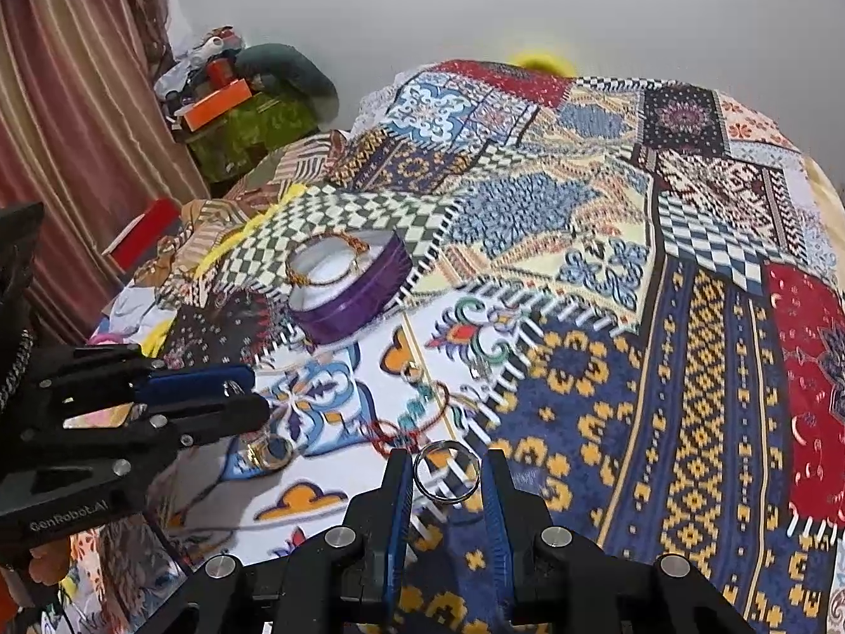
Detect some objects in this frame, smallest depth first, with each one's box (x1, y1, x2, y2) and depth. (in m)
- red beaded bracelet: [362, 382, 450, 459]; 0.174 m
- purple round box: [288, 231, 412, 345]; 0.265 m
- red box: [104, 198, 180, 272]; 0.925 m
- orange box: [183, 79, 252, 131]; 1.062 m

